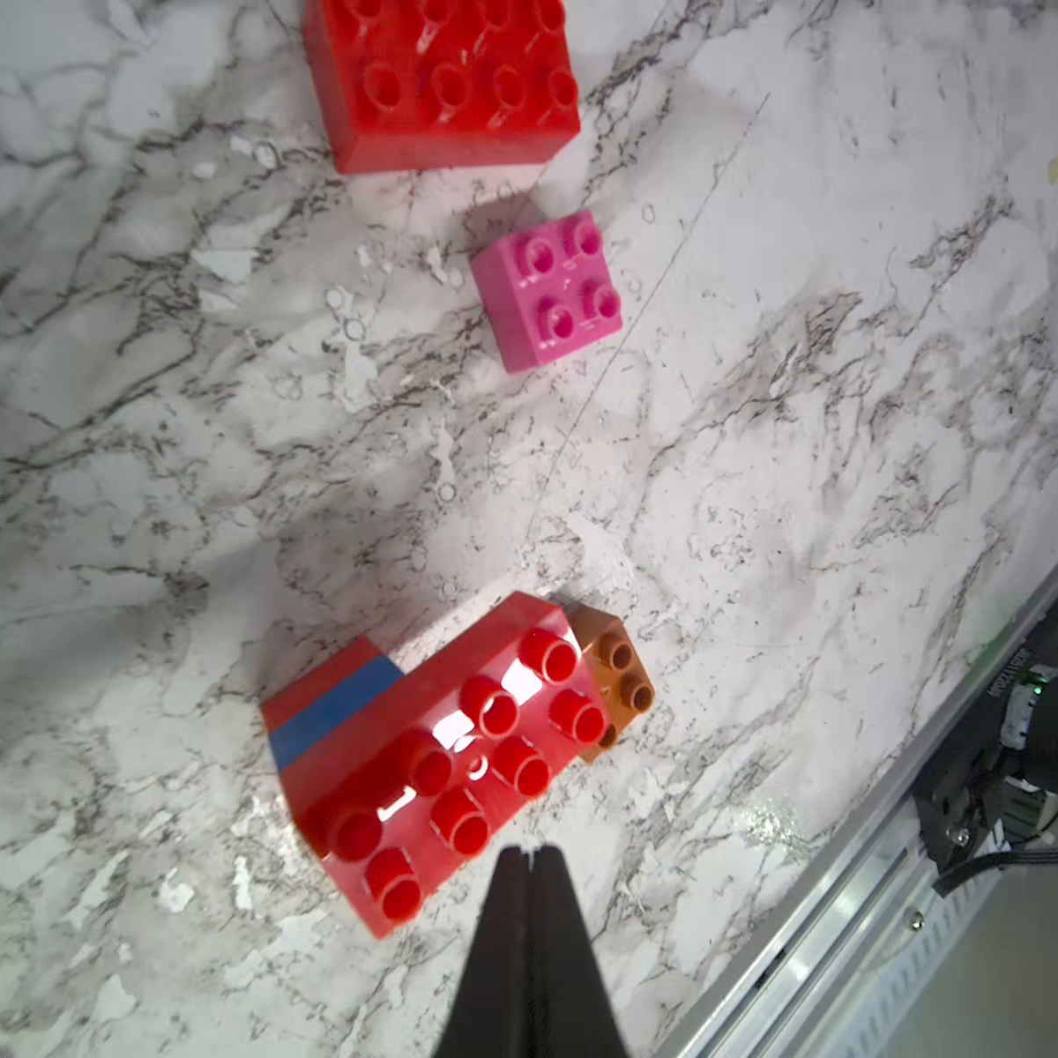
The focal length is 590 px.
Looking at the picture, what's the actual width of the pink brick?
(1) 49 mm
(2) 69 mm
(3) 35 mm
(4) 96 mm
3
